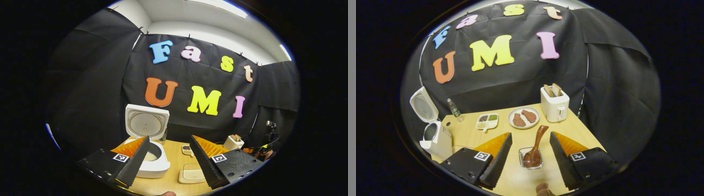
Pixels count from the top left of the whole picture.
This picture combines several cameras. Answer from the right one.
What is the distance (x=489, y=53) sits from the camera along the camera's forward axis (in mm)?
555

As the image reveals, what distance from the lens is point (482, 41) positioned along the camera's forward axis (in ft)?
1.590

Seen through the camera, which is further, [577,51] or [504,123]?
[577,51]

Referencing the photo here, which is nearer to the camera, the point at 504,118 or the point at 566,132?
the point at 566,132

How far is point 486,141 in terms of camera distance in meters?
0.385

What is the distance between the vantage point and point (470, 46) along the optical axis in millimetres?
470

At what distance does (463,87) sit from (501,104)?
39.2 centimetres

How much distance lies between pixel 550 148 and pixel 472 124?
536 mm

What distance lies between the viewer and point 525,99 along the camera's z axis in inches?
30.97

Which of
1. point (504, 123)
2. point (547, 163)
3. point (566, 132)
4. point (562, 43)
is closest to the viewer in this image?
point (547, 163)

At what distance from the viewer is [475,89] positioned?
2.077 ft

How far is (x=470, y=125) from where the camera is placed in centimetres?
48.7

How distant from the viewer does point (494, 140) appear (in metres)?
0.107

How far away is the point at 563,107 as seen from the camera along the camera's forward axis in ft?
1.439

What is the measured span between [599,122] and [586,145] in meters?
0.608

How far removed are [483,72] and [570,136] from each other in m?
0.776

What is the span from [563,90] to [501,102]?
0.611 meters

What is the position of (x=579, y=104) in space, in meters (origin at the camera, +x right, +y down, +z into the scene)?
(0.607, 0.063, 0.973)

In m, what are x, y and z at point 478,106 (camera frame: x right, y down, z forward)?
(-0.476, 0.072, 0.700)

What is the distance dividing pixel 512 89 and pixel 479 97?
0.305 m

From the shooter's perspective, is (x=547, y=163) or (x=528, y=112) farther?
(x=528, y=112)

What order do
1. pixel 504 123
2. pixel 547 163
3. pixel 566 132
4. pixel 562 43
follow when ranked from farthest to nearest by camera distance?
pixel 562 43, pixel 504 123, pixel 566 132, pixel 547 163

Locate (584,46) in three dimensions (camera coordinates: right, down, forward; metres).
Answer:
(0.583, -0.642, 0.632)
